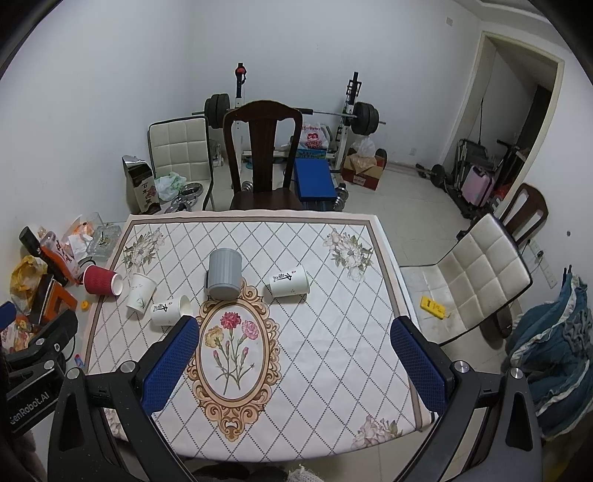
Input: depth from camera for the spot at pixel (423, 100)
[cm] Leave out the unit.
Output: 188.9
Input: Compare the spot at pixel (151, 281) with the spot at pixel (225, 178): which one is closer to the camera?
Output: spot at pixel (151, 281)
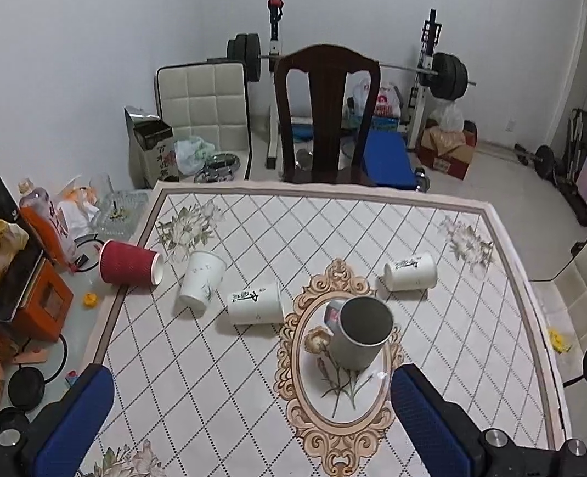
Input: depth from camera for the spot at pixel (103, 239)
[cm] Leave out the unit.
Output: 70.5
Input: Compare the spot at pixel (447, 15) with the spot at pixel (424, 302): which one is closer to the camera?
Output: spot at pixel (424, 302)
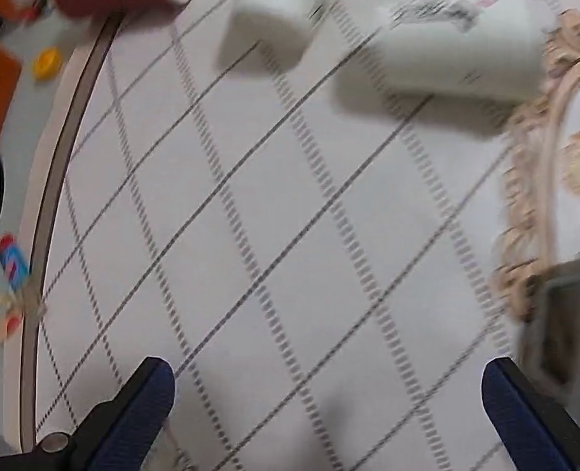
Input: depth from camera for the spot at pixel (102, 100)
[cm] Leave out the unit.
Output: 28.5
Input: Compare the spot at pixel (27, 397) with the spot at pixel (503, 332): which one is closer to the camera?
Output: spot at pixel (503, 332)
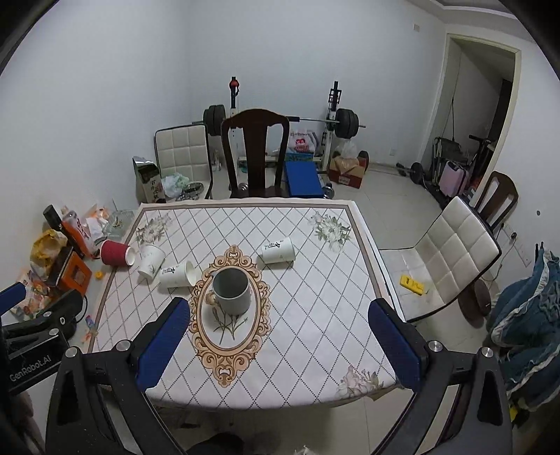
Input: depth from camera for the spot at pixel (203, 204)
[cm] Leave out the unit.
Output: 82.4
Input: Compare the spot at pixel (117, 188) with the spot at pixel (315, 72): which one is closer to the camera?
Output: spot at pixel (117, 188)
